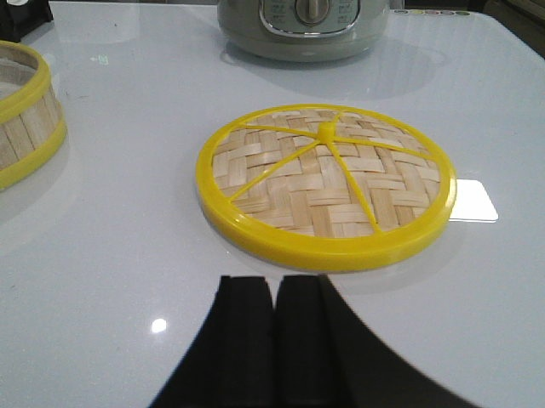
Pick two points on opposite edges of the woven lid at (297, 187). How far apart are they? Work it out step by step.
Physical span ≈ 20.7 cm
Edge pixels: (198, 187), (455, 187)
Span in pixels = 455 - 198 = 257 px
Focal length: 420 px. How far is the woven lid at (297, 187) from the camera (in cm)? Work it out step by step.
Distance from the camera = focal length × physical span / span in pixels = 420 × 20.7 / 257 = 33.8 cm
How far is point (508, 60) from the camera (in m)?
0.61
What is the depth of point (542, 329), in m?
0.26
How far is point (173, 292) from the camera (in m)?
0.28
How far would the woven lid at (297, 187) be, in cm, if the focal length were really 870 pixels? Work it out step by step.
Distance from the camera = focal length × physical span / span in pixels = 870 × 20.7 / 257 = 70.1 cm
